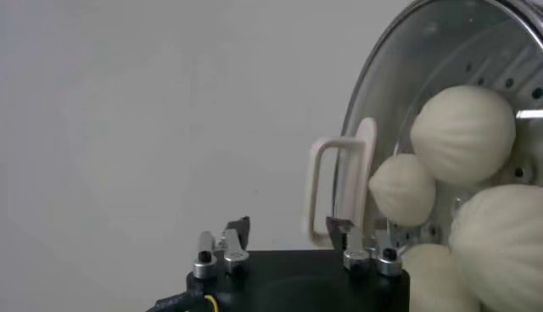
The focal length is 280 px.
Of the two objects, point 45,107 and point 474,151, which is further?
point 45,107

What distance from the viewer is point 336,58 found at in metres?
0.51

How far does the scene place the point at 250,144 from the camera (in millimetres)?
514

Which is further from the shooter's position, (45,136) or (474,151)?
(45,136)

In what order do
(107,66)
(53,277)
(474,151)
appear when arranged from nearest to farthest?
(474,151) < (107,66) < (53,277)

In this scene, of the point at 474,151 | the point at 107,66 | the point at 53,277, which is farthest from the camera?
the point at 53,277

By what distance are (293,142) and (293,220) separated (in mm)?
151

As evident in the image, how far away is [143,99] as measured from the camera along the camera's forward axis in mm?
497

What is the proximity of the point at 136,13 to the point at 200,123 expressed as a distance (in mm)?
218

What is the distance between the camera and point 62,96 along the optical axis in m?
0.49

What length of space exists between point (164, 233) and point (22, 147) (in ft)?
0.96

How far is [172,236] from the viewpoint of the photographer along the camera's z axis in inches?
20.70

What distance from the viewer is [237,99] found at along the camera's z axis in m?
0.50

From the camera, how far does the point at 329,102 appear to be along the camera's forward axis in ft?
1.69

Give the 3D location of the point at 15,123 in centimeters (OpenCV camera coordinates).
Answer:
(-45.8, -6.3, 48.9)

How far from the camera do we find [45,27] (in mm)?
473

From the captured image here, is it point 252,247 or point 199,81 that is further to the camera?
point 252,247

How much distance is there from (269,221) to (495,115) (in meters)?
0.41

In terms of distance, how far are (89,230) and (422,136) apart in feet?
1.87

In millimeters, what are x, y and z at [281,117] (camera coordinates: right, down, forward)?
(13, -76, 512)

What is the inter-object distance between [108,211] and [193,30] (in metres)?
0.36

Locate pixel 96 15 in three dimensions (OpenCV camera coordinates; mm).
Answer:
(-308, -247, 477)

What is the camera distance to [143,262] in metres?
0.53
